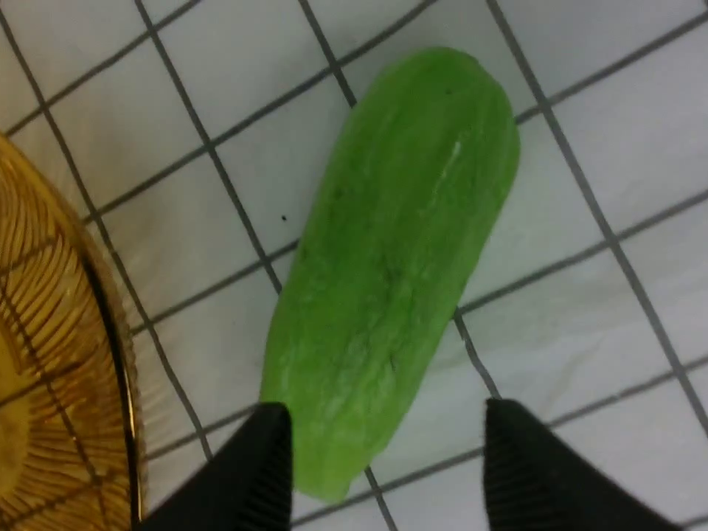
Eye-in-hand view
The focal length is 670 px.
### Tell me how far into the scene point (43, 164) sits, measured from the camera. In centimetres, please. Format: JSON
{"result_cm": 23.0}

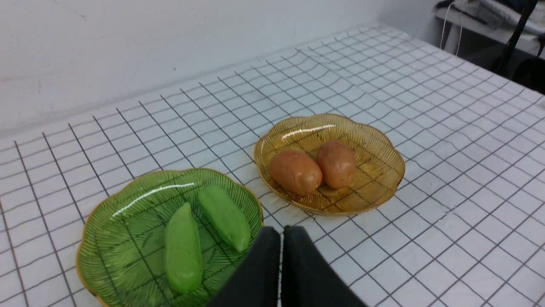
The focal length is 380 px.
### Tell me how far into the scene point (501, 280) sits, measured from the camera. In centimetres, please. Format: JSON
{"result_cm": 52.7}

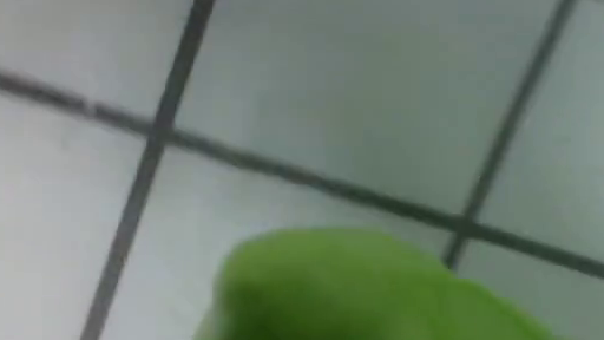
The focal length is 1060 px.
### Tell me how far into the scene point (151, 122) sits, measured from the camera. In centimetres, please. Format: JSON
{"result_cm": 14.0}

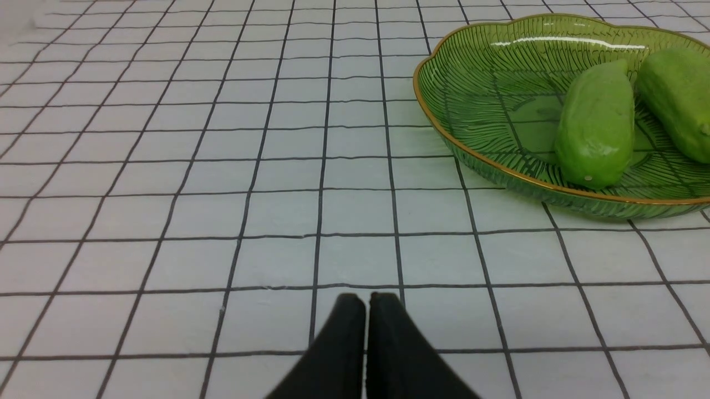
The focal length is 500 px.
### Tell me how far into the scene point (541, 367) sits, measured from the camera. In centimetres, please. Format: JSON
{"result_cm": 24.0}

